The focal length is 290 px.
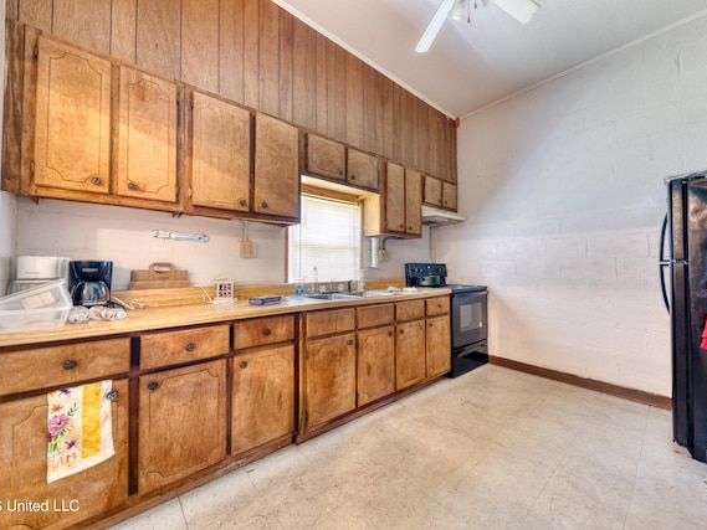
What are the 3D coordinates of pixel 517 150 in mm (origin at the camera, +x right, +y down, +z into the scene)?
(1887, -1305, 3245)

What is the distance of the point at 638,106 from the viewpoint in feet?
8.07

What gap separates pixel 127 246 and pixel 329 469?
1829mm

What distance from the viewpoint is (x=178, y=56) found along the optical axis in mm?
1926

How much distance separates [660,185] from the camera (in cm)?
232

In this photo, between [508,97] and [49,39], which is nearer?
[49,39]

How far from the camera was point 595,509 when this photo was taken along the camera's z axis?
1.35m

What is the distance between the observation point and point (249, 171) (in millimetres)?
2051

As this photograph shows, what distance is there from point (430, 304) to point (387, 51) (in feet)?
8.06

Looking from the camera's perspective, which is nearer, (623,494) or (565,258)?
(623,494)

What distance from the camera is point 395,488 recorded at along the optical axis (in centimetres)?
155

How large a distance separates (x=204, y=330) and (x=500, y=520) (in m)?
1.70

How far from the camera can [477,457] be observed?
1.76 m

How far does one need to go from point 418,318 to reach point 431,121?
249 cm

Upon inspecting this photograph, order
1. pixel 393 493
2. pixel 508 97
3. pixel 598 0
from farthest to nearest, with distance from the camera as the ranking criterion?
pixel 508 97, pixel 598 0, pixel 393 493

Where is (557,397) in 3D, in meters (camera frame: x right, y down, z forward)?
(1.84, 1.19, 2.52)

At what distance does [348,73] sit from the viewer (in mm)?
2786

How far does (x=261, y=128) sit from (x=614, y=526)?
2.94 metres

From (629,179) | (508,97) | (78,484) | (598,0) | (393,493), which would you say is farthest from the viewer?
(508,97)

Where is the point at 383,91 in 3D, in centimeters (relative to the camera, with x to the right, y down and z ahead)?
(33, -184, 307)

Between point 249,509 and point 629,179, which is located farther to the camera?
point 629,179

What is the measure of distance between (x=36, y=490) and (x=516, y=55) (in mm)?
4247

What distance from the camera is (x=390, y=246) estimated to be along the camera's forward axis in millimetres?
3432
